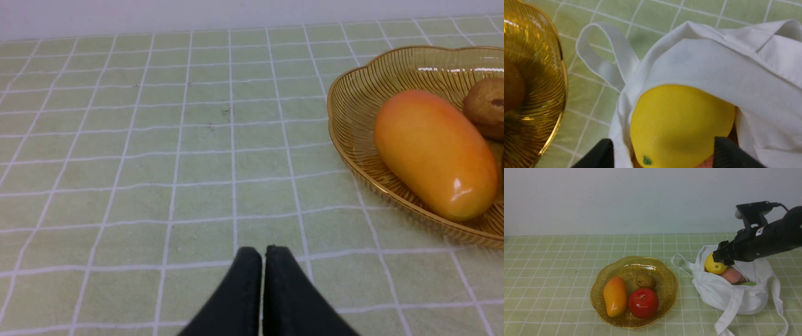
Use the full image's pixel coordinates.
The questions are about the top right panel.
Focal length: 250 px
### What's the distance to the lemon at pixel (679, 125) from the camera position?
16.2 centimetres.

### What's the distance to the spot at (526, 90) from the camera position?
27.6 centimetres.

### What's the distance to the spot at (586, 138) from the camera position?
26.3 centimetres.

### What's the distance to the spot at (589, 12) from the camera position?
30.4 centimetres.

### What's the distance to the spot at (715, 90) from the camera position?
16.6 centimetres.

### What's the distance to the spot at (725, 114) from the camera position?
17.5 centimetres.

